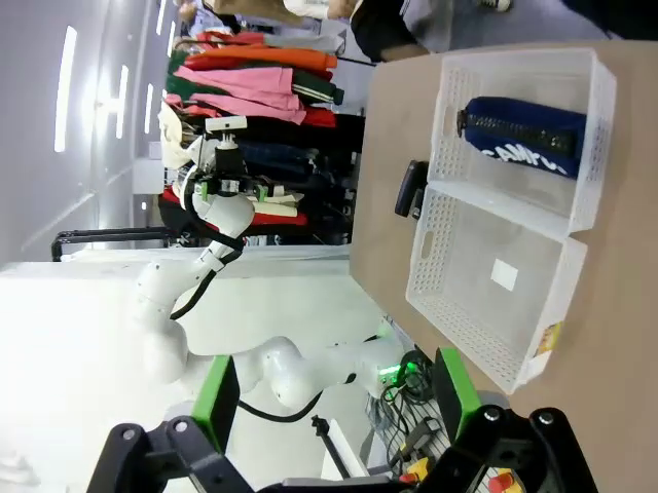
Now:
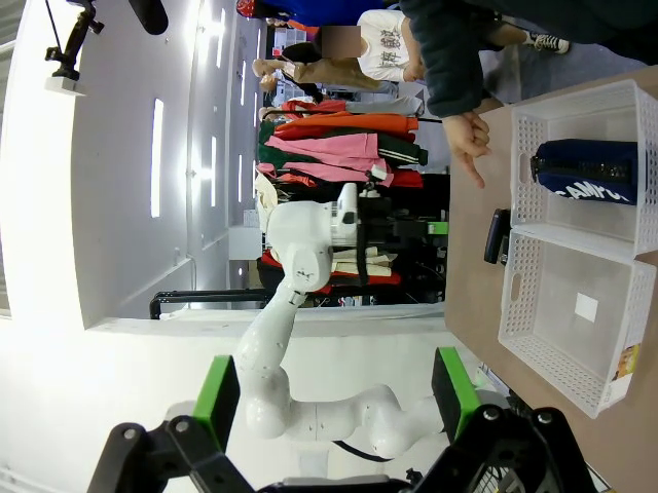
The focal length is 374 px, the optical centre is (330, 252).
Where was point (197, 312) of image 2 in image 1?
[99, 253]
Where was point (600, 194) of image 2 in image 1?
[534, 161]
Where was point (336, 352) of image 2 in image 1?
[238, 294]
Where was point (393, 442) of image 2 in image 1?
[297, 391]
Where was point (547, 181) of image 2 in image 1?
[474, 138]
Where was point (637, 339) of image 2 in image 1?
[560, 317]
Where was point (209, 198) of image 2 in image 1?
[115, 130]
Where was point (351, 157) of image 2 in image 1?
[262, 91]
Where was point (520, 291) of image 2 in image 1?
[432, 249]
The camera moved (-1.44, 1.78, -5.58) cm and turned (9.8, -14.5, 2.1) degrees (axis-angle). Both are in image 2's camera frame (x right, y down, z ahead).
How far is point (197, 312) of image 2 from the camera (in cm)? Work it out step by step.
Same point in image 1: (99, 253)
Lens distortion: too large to triangulate
Depth by eye ≈ 251.4 cm
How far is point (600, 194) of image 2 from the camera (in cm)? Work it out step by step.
Same point in image 1: (534, 161)
Lens distortion: too large to triangulate
Depth by eye ≈ 41.3 cm
